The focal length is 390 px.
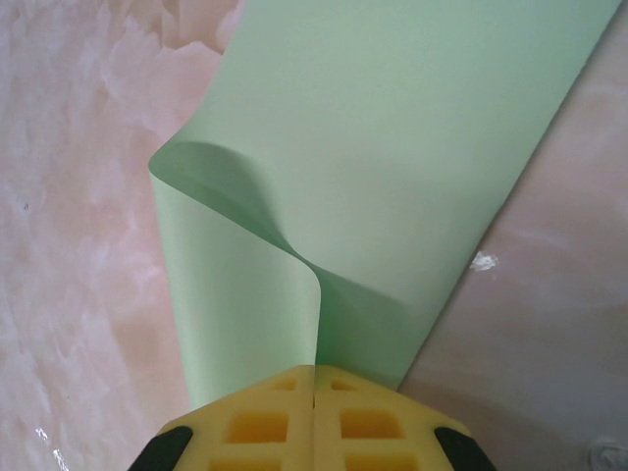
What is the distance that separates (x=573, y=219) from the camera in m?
0.071

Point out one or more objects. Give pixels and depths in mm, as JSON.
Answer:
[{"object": "paper", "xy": [392, 147], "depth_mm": 87}]

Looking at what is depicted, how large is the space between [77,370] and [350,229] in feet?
0.425

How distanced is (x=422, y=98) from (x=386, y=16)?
2.4cm

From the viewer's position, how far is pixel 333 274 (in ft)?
0.305

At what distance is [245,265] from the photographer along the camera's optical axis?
105mm

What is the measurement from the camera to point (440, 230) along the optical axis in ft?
0.267

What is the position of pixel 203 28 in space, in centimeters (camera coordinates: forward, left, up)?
(12.7, 3.7, 7.0)

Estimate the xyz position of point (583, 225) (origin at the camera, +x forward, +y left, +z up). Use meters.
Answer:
(0.070, -0.049, 0.003)

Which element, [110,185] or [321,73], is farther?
[110,185]

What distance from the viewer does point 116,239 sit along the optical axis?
0.468 ft

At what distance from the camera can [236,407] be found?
7.0 cm

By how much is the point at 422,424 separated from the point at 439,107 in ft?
0.206

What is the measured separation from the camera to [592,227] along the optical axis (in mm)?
69

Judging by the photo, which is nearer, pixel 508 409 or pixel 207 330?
pixel 508 409

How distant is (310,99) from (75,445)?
155mm

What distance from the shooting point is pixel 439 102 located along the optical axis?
8.3 cm

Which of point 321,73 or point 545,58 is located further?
point 321,73
